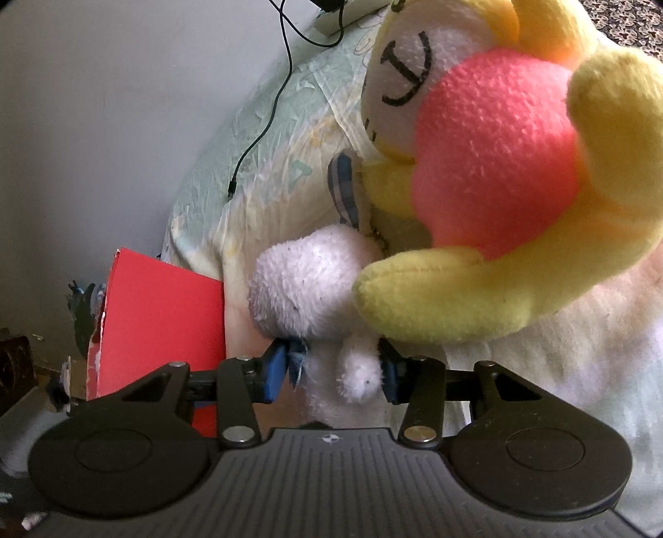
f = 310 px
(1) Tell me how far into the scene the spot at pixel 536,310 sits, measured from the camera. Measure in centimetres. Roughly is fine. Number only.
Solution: 9
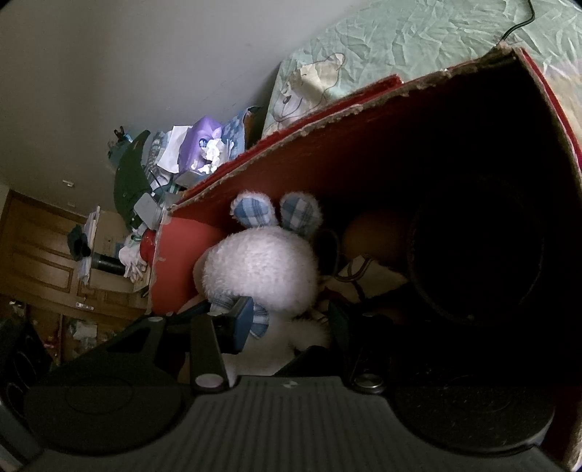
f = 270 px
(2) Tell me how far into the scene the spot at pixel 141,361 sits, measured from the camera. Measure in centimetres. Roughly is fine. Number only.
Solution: 6
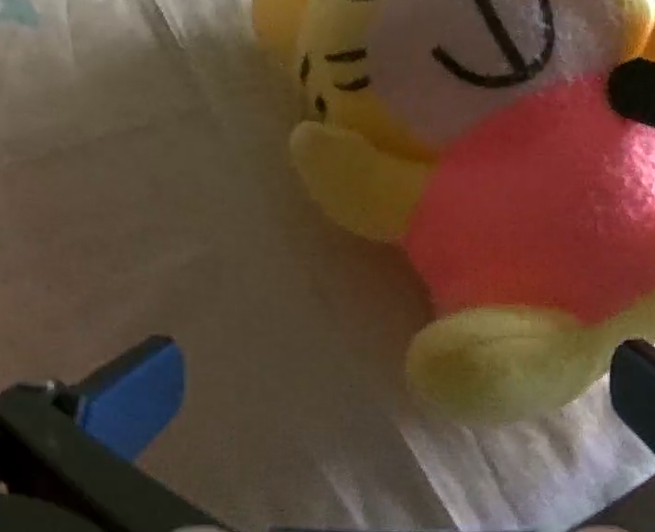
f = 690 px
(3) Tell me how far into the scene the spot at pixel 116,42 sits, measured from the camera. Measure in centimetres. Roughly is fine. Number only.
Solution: 23
